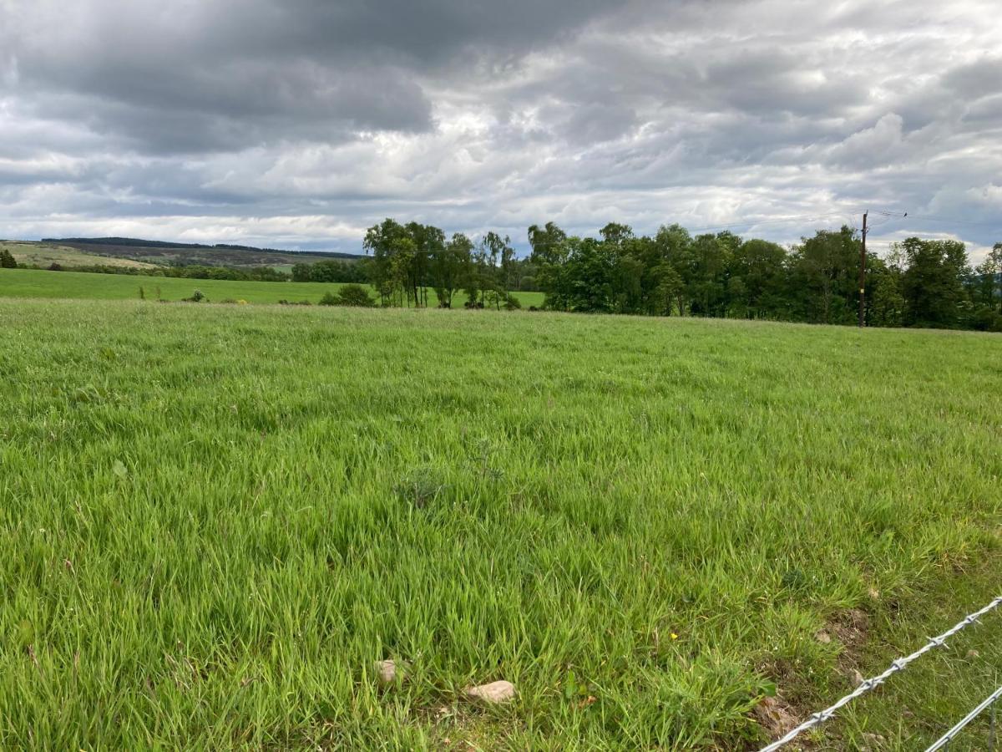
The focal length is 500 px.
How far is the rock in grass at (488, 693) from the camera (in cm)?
211.1
